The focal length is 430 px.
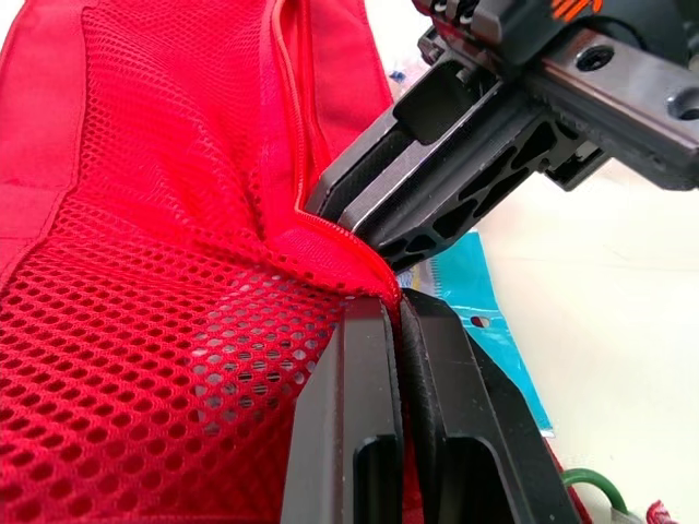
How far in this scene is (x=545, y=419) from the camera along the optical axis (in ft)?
0.40

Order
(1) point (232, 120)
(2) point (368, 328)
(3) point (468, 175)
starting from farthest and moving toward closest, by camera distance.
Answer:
(1) point (232, 120) → (3) point (468, 175) → (2) point (368, 328)

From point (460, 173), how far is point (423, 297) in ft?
0.10

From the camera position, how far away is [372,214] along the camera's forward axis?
0.10m

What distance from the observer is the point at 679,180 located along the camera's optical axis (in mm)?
66

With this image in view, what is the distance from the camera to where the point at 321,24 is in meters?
0.19

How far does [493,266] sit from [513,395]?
9.0 cm

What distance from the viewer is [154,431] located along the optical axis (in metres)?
0.08

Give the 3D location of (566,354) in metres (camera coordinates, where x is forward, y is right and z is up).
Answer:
(0.132, 0.067, -0.029)

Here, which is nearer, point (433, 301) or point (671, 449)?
point (433, 301)

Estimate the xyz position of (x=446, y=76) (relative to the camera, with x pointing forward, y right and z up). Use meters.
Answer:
(0.106, 0.024, 0.046)

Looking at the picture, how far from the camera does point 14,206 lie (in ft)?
0.43

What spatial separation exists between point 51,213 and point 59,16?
0.361ft

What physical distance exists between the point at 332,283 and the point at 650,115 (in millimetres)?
68

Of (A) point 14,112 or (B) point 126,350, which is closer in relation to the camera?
(B) point 126,350

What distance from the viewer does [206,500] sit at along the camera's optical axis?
0.239 ft

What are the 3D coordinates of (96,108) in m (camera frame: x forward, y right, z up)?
(0.156, -0.093, 0.056)

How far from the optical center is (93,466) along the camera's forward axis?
7.2cm

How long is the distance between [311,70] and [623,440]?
0.17 metres

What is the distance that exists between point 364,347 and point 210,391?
3.7cm

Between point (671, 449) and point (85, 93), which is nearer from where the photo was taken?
point (671, 449)

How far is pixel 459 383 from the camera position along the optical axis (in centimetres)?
6.2

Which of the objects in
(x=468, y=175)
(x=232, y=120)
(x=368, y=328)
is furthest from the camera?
(x=232, y=120)
